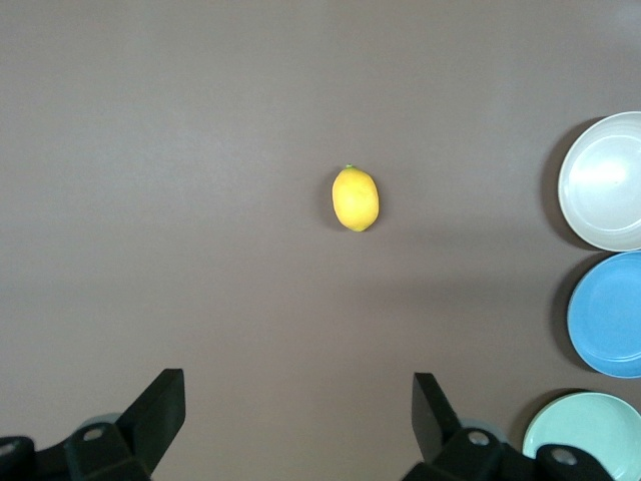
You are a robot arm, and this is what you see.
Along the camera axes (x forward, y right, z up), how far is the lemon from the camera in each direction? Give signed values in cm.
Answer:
[51.5, 4.2, 6.6]
